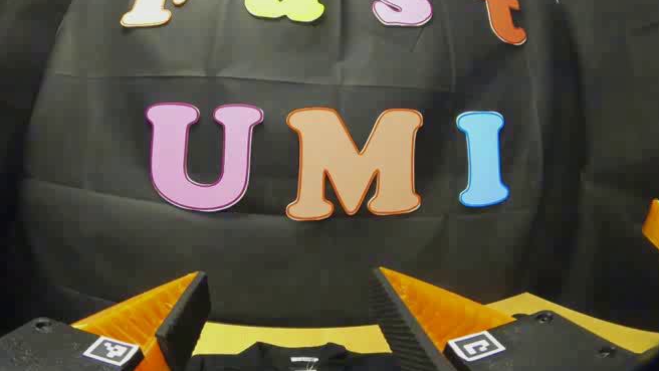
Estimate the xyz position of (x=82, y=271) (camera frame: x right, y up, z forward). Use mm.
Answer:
(-639, -315, 650)

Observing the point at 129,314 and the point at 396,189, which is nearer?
the point at 129,314

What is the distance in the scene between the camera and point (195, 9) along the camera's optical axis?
29.06 inches

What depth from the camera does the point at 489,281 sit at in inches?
29.19

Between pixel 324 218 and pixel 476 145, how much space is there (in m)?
0.432

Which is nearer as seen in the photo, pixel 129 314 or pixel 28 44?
pixel 129 314

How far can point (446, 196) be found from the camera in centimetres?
77.1

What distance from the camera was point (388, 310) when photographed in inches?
5.19

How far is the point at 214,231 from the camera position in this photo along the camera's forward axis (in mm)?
716

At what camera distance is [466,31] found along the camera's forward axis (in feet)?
2.521

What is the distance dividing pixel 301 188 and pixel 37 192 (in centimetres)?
75.8

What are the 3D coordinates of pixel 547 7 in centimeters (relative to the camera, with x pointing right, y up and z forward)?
(76.9, 59.4, 71.7)

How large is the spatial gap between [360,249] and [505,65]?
0.700 m

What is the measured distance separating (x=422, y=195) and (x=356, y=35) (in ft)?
1.677

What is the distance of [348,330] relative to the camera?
760 mm

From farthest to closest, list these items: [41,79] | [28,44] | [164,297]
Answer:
1. [41,79]
2. [28,44]
3. [164,297]

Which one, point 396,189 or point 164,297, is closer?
point 164,297

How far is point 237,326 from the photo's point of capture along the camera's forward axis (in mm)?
724

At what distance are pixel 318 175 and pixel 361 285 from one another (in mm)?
333

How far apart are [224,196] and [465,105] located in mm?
669

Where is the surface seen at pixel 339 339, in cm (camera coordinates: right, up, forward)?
(3.6, -43.8, 71.0)

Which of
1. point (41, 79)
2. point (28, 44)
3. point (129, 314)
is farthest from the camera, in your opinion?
point (41, 79)

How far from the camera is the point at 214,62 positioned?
741 millimetres
